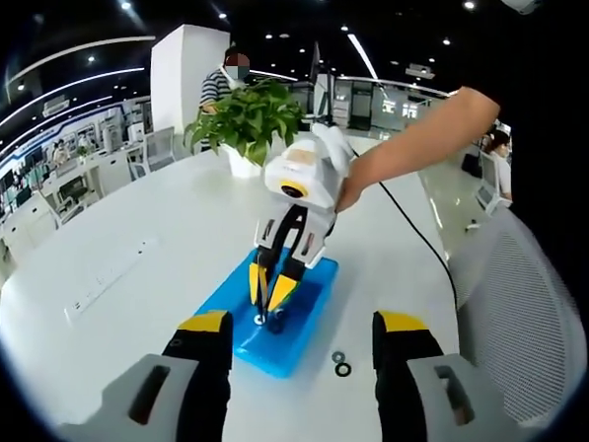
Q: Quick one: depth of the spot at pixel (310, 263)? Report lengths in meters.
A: About 0.220 m.
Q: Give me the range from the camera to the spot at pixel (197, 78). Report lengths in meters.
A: 2.387 m.
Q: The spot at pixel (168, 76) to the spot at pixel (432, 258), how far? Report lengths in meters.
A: Estimated: 3.748 m.
